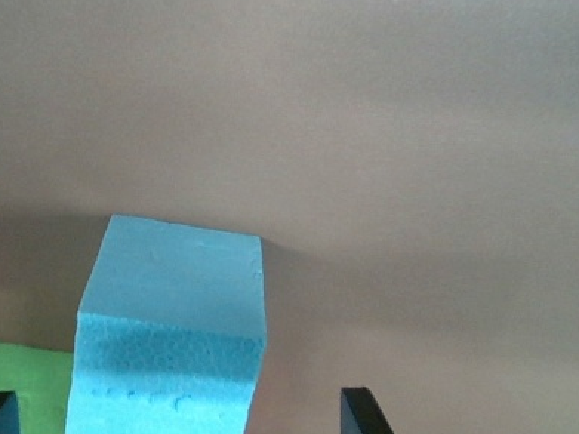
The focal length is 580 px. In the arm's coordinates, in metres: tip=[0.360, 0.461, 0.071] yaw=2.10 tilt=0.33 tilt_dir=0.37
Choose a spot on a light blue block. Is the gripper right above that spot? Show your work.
Light blue block: at (168, 341)
Spot straight below the gripper: (186, 367)
Offset right in the image ≈ -0.006 m
Offset up in the image ≈ 0.009 m
Image right, in the arm's axes = (cos(yaw), sin(yaw)) = (cos(2.10), sin(2.10)) = (-0.505, 0.863)
Image up, in the arm's axes = (-sin(yaw), cos(yaw)) = (-0.863, -0.505)
Move = offset right × image right + offset up × image up = -0.006 × (-0.505, 0.863) + 0.009 × (-0.863, -0.505) = (-0.005, -0.010) m
Goal = tip + move = (0.360, 0.461) + (-0.005, -0.010) = (0.355, 0.451) m
Distance to move = √((-0.005)² + (-0.010)²) = 0.011 m
Lined up (within 0.02 m)? 0.011 < 0.02, so yes
